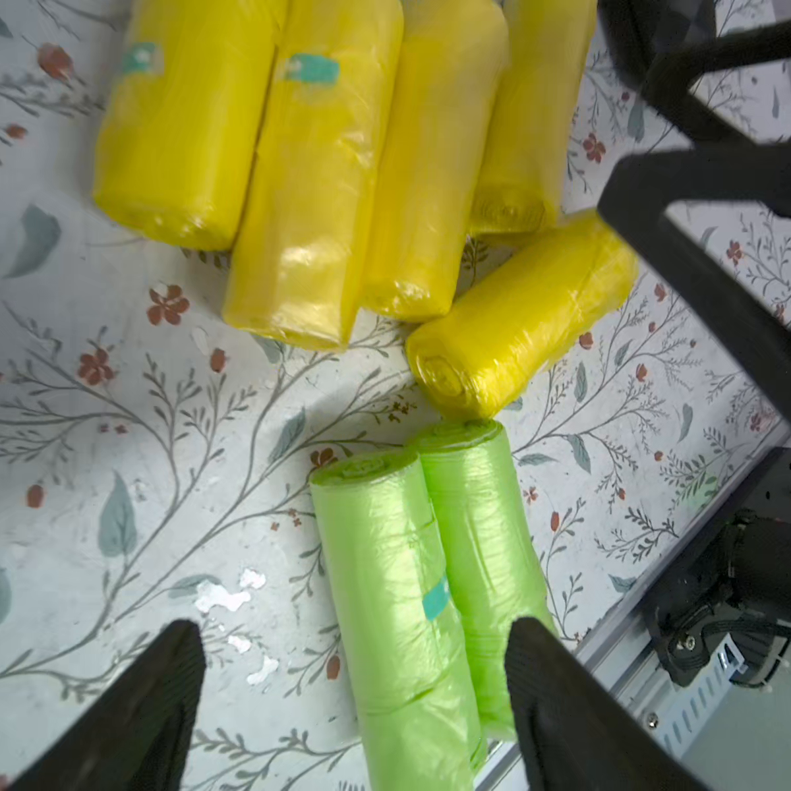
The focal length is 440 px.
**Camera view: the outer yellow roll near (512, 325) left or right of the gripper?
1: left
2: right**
2

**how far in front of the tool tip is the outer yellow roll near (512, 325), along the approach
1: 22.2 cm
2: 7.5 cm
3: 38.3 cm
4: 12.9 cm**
4

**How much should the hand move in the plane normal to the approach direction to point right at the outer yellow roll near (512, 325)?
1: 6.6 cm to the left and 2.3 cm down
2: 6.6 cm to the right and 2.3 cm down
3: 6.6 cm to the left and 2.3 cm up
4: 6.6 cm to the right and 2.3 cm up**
4

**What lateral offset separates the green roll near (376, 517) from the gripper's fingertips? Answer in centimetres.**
0.4 cm to the right

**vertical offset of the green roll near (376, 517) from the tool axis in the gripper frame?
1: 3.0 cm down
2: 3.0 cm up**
1

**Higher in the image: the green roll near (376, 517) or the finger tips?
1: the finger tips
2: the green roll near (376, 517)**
2

